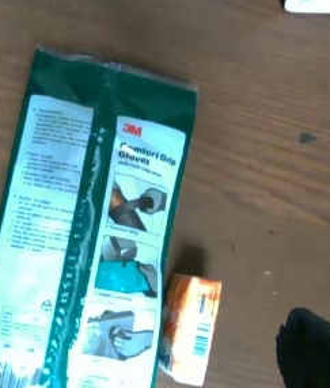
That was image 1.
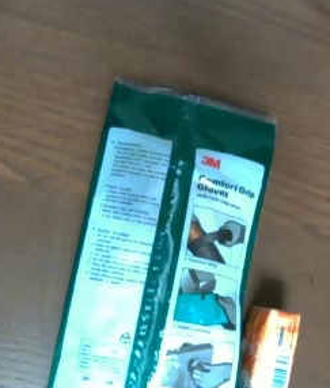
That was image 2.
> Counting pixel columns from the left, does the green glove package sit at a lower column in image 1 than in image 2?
Yes.
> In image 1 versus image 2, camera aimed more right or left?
Right.
